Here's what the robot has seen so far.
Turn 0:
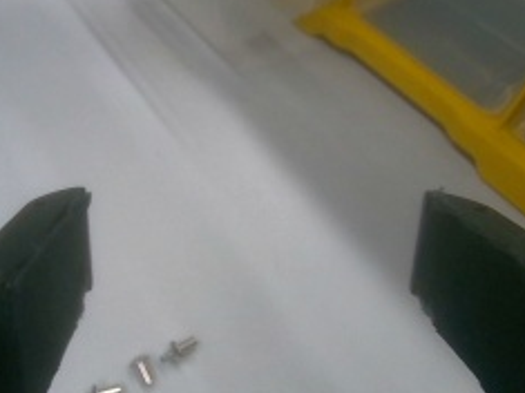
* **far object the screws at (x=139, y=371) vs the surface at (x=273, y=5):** surface at (x=273, y=5)
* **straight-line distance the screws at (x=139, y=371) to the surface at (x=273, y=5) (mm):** 207
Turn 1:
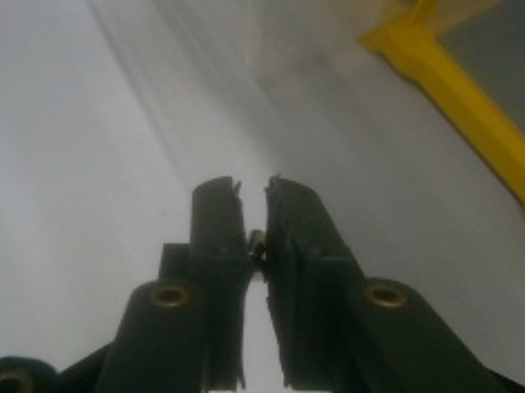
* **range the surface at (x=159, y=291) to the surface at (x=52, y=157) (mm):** 178
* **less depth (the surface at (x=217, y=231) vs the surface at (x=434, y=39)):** surface at (x=217, y=231)
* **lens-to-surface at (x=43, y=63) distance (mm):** 244
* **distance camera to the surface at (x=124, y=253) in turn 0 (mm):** 222
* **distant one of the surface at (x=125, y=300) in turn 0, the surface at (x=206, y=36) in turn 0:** surface at (x=206, y=36) in turn 0
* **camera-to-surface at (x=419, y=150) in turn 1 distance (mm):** 246
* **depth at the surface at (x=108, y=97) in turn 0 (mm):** 277
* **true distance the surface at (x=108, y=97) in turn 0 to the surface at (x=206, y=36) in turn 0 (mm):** 77
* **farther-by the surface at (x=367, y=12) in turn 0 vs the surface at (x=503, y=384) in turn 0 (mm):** 223
